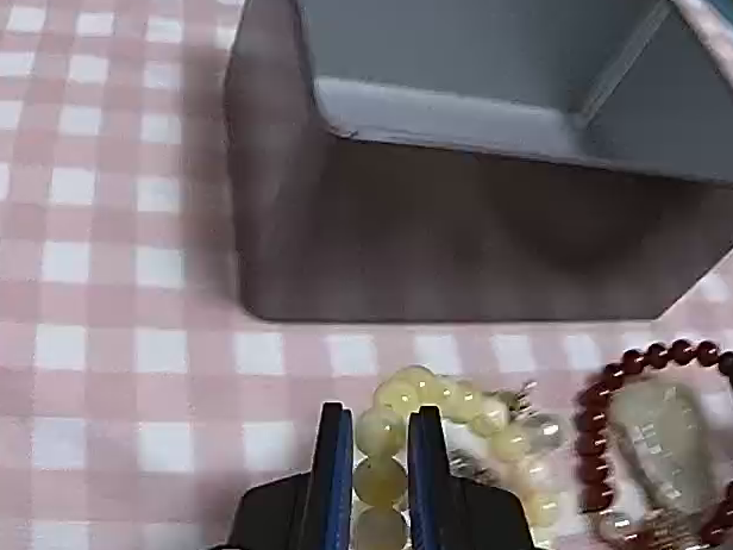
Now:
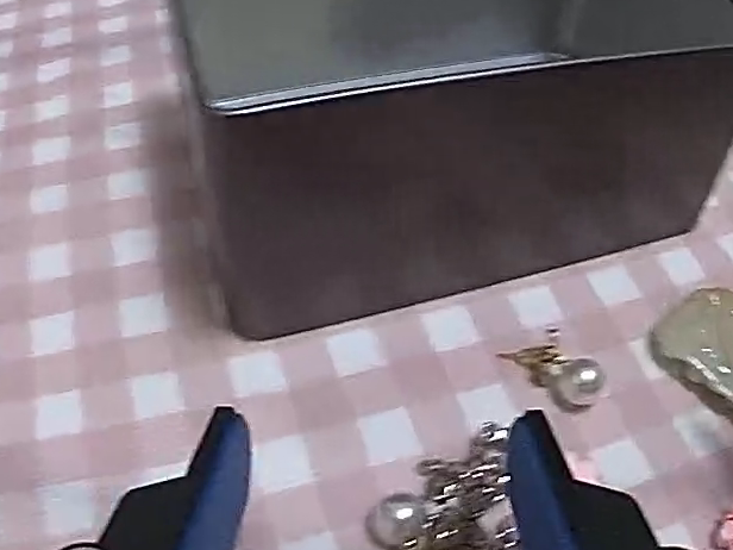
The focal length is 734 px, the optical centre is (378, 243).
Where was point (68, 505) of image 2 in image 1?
[57, 440]
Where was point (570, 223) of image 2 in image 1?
[566, 290]
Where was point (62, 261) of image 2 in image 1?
[85, 189]
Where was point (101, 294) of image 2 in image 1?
[120, 235]
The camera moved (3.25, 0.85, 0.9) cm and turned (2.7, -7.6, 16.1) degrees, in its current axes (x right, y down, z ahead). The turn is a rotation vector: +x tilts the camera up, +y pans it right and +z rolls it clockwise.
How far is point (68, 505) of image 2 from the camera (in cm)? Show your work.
Same point in image 1: (57, 440)
Lens distortion: too large to triangulate
Depth by eye ≈ 14.2 cm
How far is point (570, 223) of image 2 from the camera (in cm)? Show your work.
Same point in image 1: (566, 290)
Lens distortion: small
Corrected for the turn = (566, 290) rotated by (-2.7, 7.6, -16.1) degrees = (684, 257)
Disparity in x = 684 − 570 = 114 px
Pixels from centre = 684 − 378 = 306 px
Depth = (focal length × move right − pixels from centre × move ahead) ÷ disparity = (734 × 3.25 − 306 × 0.9) ÷ 114 = (2385.5 − 275.4) ÷ 114 = 2110.1 ÷ 114 = 18.5 cm
